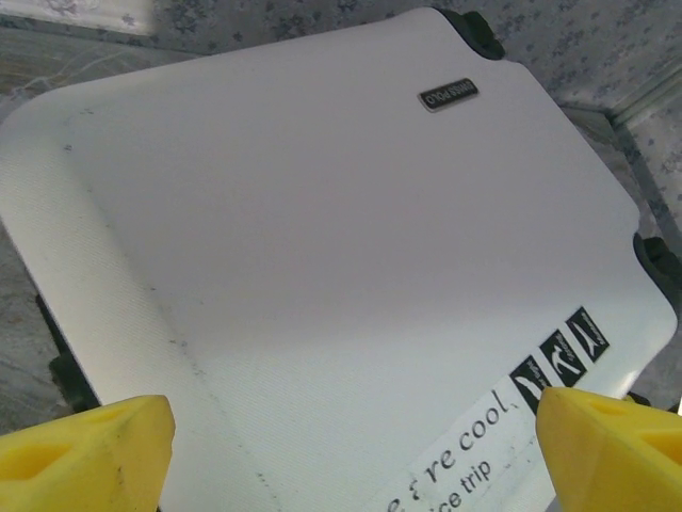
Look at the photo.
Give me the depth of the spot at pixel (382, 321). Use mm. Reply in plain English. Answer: Its depth is about 191 mm.
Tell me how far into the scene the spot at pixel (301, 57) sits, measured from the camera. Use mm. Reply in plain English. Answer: It's about 239 mm away.
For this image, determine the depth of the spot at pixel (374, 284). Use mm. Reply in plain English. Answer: Close to 197 mm.
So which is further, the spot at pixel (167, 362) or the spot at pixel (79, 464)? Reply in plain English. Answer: The spot at pixel (167, 362), it's more distant.
